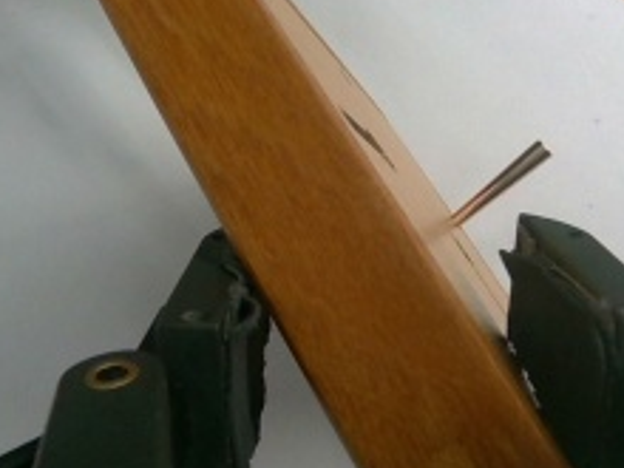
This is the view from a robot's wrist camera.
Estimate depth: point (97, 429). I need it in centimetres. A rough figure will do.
6 cm
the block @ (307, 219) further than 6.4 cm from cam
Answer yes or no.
yes
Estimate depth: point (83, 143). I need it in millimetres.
225 mm
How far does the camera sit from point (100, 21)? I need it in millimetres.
257 mm
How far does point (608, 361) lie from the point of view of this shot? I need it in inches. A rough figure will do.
3 in
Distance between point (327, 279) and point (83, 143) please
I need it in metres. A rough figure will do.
0.17 m
